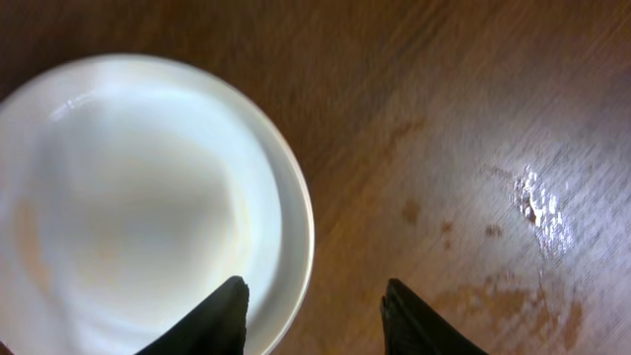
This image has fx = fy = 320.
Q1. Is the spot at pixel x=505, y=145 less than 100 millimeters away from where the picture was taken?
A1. no

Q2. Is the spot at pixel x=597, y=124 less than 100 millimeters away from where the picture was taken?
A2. no

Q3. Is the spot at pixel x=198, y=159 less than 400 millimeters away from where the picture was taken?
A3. yes

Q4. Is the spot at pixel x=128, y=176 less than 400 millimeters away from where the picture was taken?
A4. yes

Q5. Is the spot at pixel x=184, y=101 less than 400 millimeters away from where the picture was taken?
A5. yes

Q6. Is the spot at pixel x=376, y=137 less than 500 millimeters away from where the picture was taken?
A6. yes

